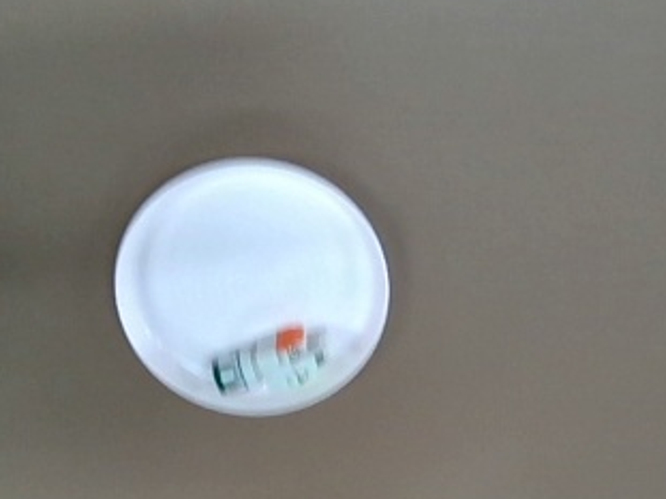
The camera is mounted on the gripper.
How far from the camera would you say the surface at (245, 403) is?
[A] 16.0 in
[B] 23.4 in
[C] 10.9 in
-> [B] 23.4 in
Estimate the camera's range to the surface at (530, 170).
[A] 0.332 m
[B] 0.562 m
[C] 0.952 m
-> [B] 0.562 m
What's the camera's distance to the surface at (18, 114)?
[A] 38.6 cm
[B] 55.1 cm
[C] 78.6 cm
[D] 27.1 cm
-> [B] 55.1 cm
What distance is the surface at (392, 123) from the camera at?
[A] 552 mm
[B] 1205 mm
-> [A] 552 mm
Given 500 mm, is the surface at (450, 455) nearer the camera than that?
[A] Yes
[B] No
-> [B] No
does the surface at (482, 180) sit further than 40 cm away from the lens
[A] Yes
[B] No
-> [A] Yes
